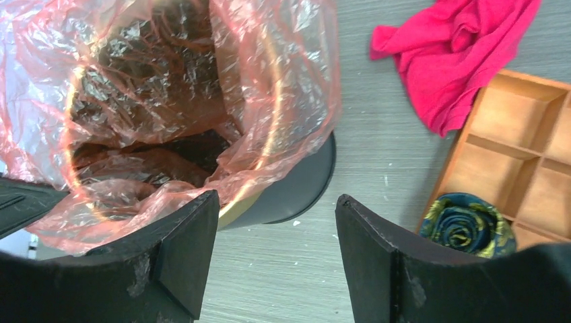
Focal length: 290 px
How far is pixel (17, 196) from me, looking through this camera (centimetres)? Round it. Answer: 25 centimetres.
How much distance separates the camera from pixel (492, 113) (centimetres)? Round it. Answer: 40 centimetres.
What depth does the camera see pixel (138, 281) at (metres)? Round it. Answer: 0.07 metres.
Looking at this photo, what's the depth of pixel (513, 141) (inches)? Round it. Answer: 15 inches.
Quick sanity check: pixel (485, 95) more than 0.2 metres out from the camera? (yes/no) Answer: Yes.
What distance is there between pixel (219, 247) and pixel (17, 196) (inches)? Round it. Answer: 12 inches.
